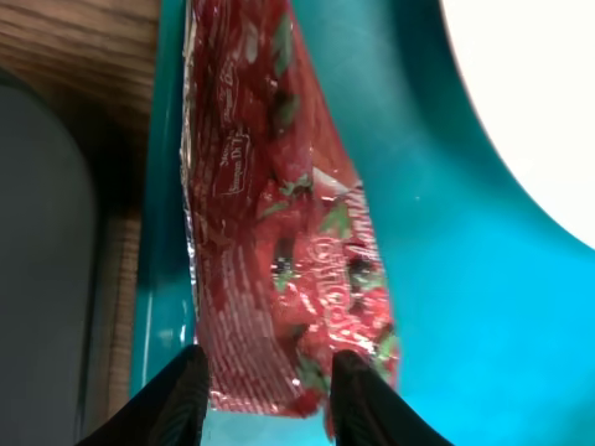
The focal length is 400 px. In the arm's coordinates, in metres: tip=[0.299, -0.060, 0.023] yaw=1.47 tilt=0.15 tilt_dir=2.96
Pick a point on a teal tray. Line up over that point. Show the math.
Teal tray: at (533, 327)
Where the gripper would land: (267, 348)
Offset right in the image: about 0.083 m
Offset up in the image: about -0.008 m (as if seen from straight overhead; perspective puts the point's pixel above the landing spot)
Image right, in the arm's axes = (cos(yaw), sin(yaw)) = (cos(1.47), sin(1.47)) = (0.101, 0.995)
Image up, in the arm's axes = (-sin(yaw), cos(yaw)) = (-0.995, 0.101)
Move = offset right * image right + offset up * image up = 0.083 * (0.101, 0.995) + (-0.008) * (-0.995, 0.101) = (0.016, 0.082) m
Target = tip + move = (0.299, -0.060) + (0.016, 0.082) = (0.315, 0.022) m
Distance to move = sqrt(0.016^2 + 0.082^2) = 0.084 m
Lined up before the move (within 0.02 m)? 0.084 >= 0.02, so no
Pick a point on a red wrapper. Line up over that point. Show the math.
Red wrapper: at (288, 266)
Where the gripper would land: (267, 348)
Offset right in the image: about 0.005 m
Offset up in the image: about 0.021 m
Image right, in the arm's axes = (cos(yaw), sin(yaw)) = (cos(1.47), sin(1.47)) = (0.101, 0.995)
Image up, in the arm's axes = (-sin(yaw), cos(yaw)) = (-0.995, 0.101)
Move = offset right * image right + offset up * image up = 0.005 * (0.101, 0.995) + 0.021 * (-0.995, 0.101) = (-0.020, 0.007) m
Target = tip + move = (0.299, -0.060) + (-0.020, 0.007) = (0.279, -0.053) m
Distance to move = sqrt((-0.020)^2 + 0.007^2) = 0.021 m
Lined up before the move (within 0.02 m)? 0.021 >= 0.02, so no
